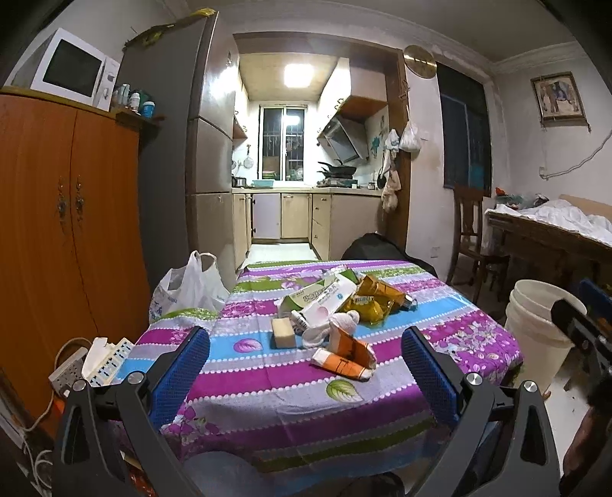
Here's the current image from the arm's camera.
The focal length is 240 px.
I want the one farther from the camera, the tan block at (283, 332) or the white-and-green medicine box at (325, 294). I think the white-and-green medicine box.
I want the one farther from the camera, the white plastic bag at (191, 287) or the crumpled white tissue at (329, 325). I think the white plastic bag.
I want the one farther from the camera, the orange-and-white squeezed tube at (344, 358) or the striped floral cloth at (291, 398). I think the orange-and-white squeezed tube.
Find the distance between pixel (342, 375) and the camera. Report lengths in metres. I'd estimate 0.289 metres.
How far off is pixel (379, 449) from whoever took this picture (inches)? Approximately 8.4 inches.
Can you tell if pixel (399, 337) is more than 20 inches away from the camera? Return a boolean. false
